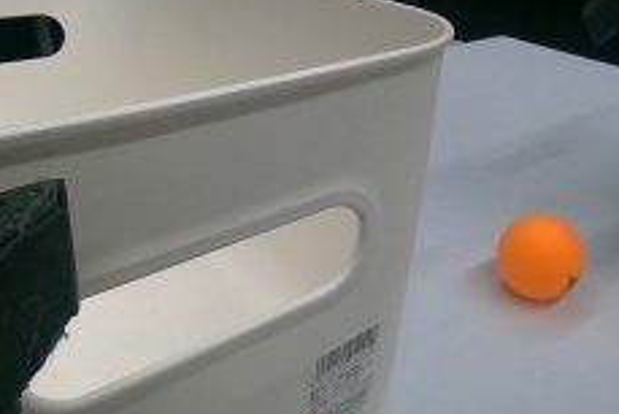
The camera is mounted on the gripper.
<question>teleop here, will the orange ball fit between the pads at 8 centimeters open? Write 1 for yes and 0 for no.</question>
<answer>1</answer>
